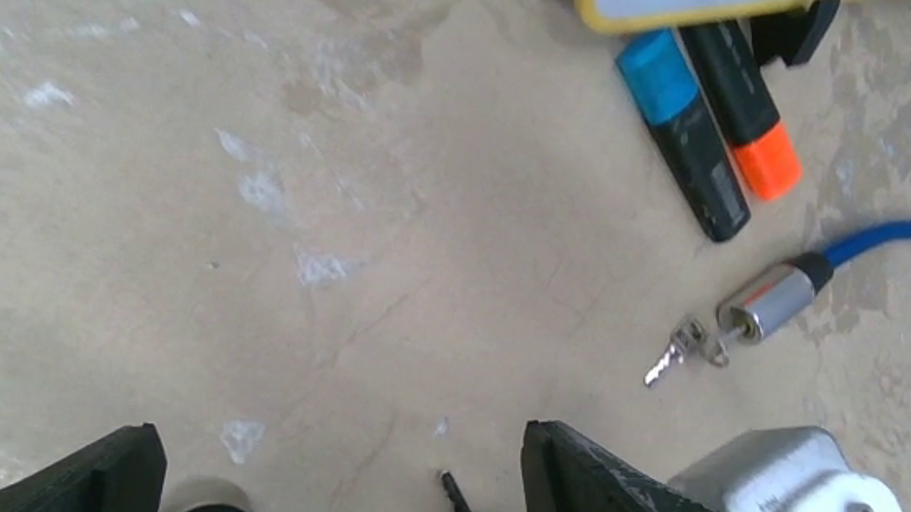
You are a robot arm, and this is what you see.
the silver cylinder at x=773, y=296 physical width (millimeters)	25
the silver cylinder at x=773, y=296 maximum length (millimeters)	45
